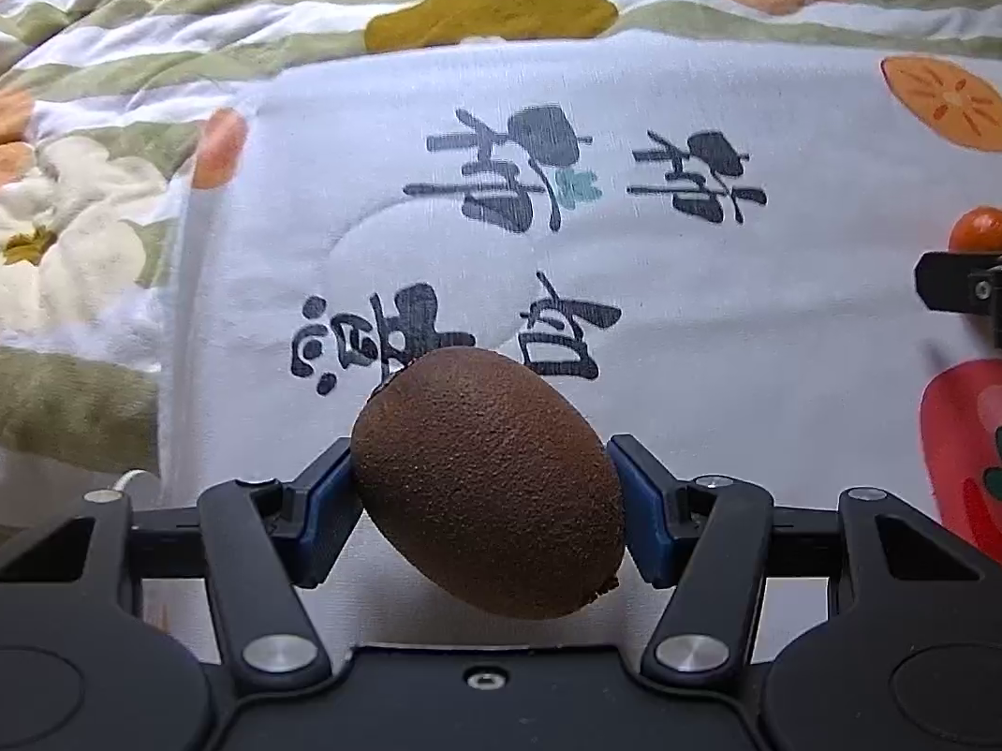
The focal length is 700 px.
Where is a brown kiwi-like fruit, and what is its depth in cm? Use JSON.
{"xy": [479, 471], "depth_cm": 12.0}
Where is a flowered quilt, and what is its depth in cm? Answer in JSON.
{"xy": [22, 103], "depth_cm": 65.4}
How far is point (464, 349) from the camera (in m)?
0.141
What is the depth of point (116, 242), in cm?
50.1
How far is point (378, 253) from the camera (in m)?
0.231
